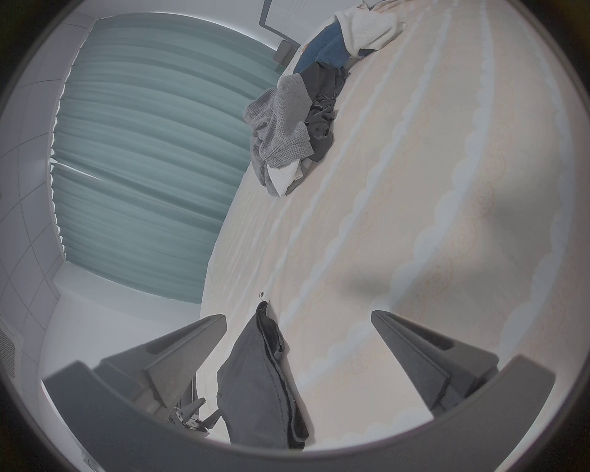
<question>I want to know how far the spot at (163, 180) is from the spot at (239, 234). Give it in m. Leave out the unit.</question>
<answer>1.312</answer>
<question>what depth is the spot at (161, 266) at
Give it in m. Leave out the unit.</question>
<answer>1.691</answer>
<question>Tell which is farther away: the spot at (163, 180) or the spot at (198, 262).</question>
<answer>spot at (198, 262)</answer>
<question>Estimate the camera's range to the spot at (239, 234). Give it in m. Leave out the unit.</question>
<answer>0.563</answer>
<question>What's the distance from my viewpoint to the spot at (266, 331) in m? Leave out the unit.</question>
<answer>0.196</answer>
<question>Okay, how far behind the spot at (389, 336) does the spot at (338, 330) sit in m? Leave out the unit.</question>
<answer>0.059</answer>
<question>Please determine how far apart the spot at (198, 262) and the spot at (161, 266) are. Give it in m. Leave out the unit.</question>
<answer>0.534</answer>
